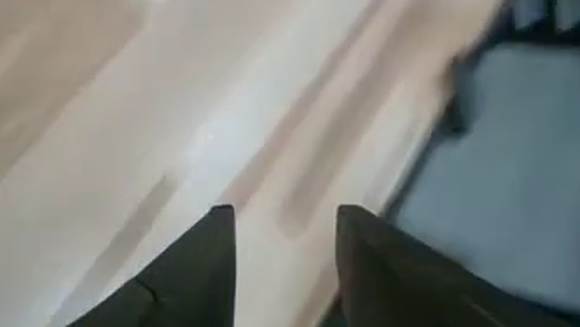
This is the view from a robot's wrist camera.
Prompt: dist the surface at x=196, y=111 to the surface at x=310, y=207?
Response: 9.1 cm

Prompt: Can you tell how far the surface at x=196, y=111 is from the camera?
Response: 19.9 cm

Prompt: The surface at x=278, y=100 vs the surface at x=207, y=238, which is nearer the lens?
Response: the surface at x=207, y=238

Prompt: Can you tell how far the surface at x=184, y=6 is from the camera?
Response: 18.4 cm

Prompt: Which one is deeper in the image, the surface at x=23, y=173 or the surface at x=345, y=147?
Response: the surface at x=345, y=147

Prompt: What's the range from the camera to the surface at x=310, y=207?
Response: 27.0 cm

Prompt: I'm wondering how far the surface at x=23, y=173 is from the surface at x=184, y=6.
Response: 7.5 cm

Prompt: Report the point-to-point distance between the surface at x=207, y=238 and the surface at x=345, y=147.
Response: 20.0 cm

